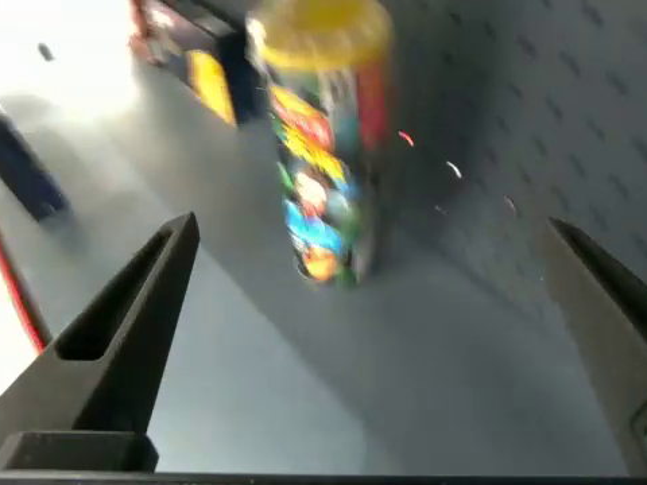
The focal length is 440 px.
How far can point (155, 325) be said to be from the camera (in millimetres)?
96

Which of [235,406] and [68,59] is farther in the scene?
[68,59]

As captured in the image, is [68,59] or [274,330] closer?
[274,330]

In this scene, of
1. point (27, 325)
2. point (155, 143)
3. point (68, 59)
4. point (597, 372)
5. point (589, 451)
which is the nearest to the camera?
point (597, 372)

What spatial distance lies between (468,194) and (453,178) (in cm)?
1.6

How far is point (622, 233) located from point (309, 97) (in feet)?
0.622

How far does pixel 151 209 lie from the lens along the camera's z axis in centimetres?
44.3

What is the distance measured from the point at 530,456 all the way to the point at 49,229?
0.452 metres

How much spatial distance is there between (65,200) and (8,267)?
8.5 centimetres

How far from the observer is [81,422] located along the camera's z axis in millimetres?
69

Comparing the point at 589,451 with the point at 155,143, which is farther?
the point at 155,143

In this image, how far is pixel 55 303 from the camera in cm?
37.7

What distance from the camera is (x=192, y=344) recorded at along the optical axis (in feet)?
1.156

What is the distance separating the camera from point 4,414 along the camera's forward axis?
0.228 feet

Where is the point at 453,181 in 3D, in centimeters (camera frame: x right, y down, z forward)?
(9.6, -4.5, 32.1)

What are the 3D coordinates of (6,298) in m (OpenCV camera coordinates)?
(-0.271, 0.048, 0.386)

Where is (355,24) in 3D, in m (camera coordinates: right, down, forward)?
(0.016, -0.110, 0.222)

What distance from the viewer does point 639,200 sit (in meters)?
0.225

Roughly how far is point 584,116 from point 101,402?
0.246 m

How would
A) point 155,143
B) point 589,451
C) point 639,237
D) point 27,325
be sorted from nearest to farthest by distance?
point 639,237 < point 589,451 < point 27,325 < point 155,143

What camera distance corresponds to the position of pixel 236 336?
1.165 ft

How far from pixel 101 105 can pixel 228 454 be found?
457 millimetres

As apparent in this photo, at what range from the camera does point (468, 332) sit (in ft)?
1.146
